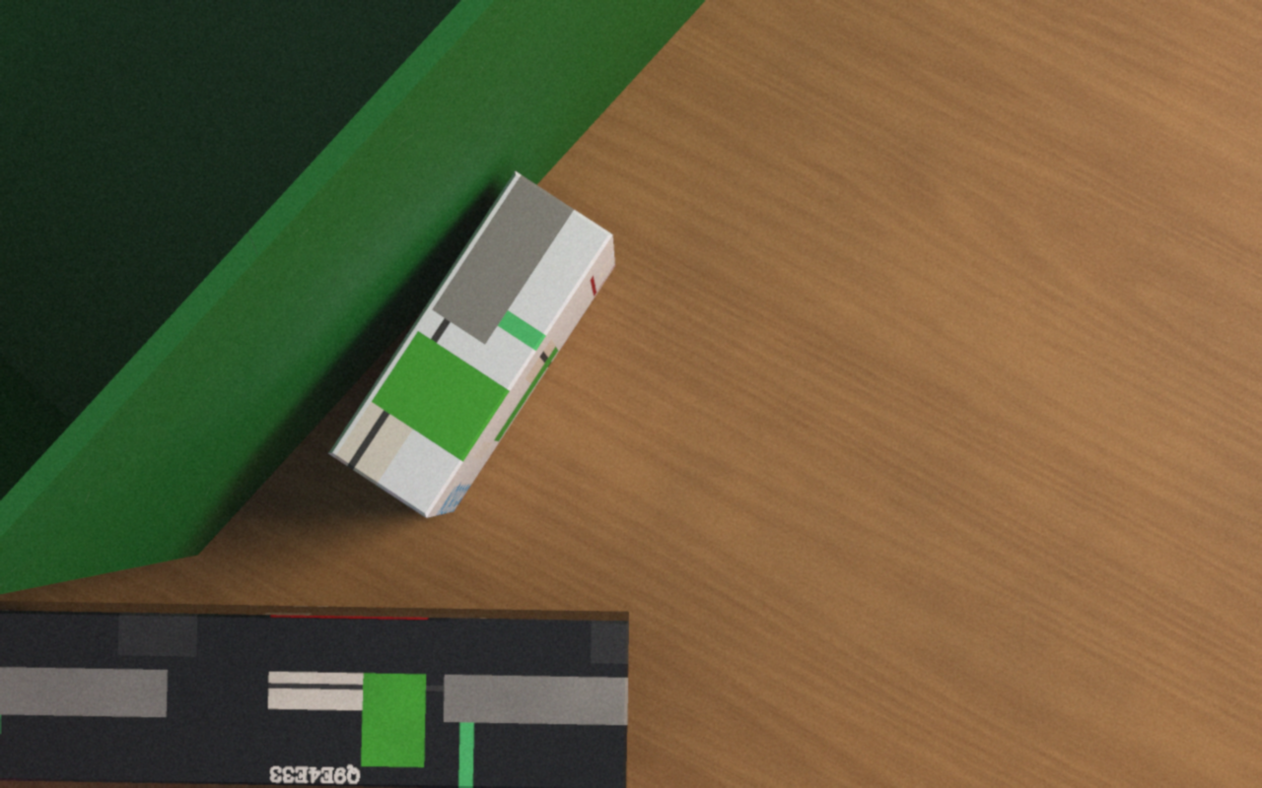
What is the depth value of the box seen at x=477, y=349? [mm] Answer: 506 mm.
Where along the depth axis is the spot at x=264, y=132, counting from the camera? [mm] Answer: 585 mm.
Estimate how far from the lens the spot at x=935, y=706 is. [mm] Answer: 582 mm.
